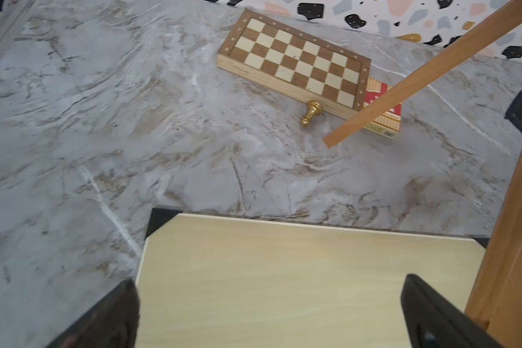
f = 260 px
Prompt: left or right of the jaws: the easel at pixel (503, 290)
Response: Pretty sure it's right.

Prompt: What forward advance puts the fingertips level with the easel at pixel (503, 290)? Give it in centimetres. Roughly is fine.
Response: Approx. 4 centimetres.

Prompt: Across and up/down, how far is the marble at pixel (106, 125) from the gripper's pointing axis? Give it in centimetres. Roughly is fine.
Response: Move the gripper 21 centimetres to the left and 5 centimetres down.

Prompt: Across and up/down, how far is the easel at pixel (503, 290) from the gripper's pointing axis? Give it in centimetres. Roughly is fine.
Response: To center the easel at pixel (503, 290) on the tool axis, the gripper moves 13 centimetres to the right and 5 centimetres down.

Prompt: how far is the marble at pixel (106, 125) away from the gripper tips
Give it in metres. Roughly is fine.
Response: It measures 0.33 metres.

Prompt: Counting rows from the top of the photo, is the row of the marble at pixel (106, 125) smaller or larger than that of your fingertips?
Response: The row number is smaller for the marble at pixel (106, 125).

